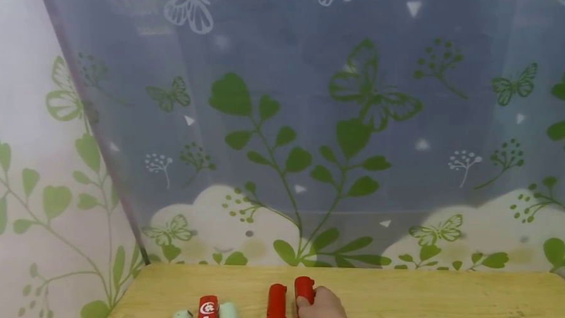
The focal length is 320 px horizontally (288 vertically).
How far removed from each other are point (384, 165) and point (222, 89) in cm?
33.7

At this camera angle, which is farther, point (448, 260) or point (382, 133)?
point (448, 260)

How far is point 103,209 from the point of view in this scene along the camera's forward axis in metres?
0.651

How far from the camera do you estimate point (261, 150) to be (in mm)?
630

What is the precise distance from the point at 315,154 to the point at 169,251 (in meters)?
0.454

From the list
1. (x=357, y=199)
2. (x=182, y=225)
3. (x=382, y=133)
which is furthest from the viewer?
(x=182, y=225)

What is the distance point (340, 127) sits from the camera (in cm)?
57.9

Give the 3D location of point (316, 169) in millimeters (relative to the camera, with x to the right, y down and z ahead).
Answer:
(67, 22, 625)

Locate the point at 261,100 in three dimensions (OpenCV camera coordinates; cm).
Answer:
(-3.7, -11.5, 58.6)

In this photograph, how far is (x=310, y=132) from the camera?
1.957ft

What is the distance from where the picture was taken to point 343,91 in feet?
1.815

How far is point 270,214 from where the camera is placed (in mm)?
701

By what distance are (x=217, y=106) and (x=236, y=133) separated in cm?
6.4

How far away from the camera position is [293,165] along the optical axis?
0.636 m

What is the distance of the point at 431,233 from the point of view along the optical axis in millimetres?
663

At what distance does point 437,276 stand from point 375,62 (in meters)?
0.545

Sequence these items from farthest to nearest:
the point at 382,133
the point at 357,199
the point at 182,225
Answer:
the point at 182,225 → the point at 357,199 → the point at 382,133

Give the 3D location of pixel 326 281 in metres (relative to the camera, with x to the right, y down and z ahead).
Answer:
(0.099, 0.307, 0.691)

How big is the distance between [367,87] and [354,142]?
0.112 metres

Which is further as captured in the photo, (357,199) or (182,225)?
(182,225)

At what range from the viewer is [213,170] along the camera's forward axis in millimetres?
679

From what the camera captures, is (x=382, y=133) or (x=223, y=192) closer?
(x=382, y=133)

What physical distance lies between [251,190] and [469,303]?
52.8cm
